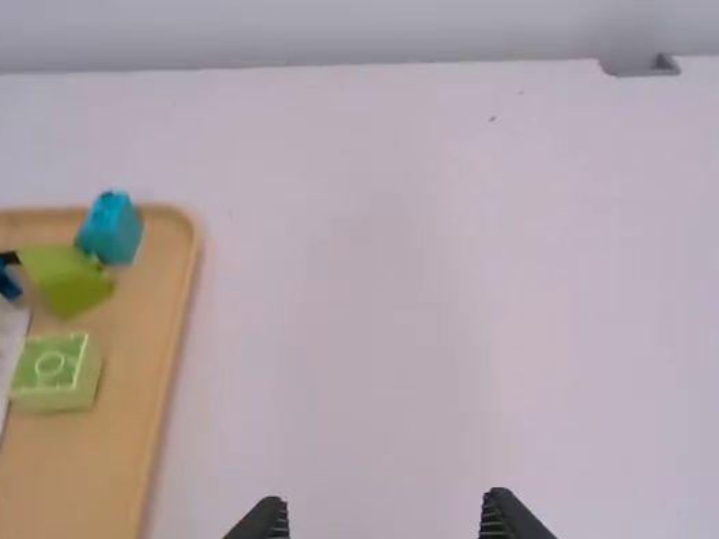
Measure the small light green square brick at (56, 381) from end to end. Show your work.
Physical size ≈ 3.8 cm
Endpoints: (53, 334), (58, 411)
Apparent size = sqrt((58 - 53)^2 + (411 - 334)^2) = 77 px
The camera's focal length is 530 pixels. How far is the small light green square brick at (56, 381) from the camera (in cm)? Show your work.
Depth = focal length * physical size / apparent size = 530 * 3.8 / 77 = 26.2 cm
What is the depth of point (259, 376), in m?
0.276
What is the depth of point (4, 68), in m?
0.470
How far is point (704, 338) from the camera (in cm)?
29.0
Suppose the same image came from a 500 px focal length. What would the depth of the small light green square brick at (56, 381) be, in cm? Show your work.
Depth = focal length * physical size / apparent size = 500 * 3.8 / 77 = 24.7 cm
